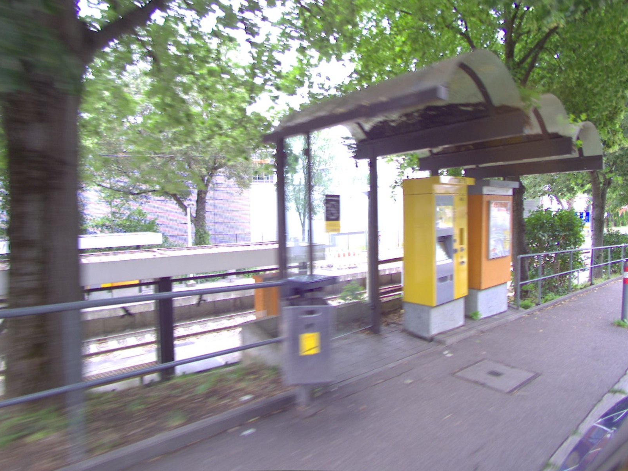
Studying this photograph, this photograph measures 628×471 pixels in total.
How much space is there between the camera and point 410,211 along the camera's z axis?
16.7 feet

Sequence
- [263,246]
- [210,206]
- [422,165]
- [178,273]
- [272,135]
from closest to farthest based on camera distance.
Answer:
1. [272,135]
2. [422,165]
3. [178,273]
4. [263,246]
5. [210,206]

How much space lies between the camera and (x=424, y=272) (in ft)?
16.4

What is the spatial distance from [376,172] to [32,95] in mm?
3578

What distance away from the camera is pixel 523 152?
5.02m

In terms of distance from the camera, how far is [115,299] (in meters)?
16.3

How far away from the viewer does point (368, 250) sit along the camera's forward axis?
11.3 m

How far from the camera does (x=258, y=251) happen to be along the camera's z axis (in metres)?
9.19

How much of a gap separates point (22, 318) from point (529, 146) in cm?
1624

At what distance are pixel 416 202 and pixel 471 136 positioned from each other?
1.20 m

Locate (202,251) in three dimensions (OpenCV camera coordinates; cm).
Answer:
(-288, 40, 994)

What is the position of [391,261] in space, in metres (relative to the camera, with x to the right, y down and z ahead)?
(1.02, 0.33, 5.19)

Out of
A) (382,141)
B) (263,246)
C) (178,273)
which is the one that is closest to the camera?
(382,141)

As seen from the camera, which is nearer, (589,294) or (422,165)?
(422,165)

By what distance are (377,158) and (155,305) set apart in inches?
546

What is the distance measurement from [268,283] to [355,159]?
5.29 m

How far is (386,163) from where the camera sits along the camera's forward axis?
10.9 m

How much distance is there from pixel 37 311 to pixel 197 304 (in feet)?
20.3

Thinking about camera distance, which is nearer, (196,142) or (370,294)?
(196,142)

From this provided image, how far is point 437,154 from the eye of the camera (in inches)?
231

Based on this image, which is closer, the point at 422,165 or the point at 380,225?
the point at 380,225

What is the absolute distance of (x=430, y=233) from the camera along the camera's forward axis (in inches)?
194

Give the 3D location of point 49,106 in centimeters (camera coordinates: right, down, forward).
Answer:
(-190, -89, 269)
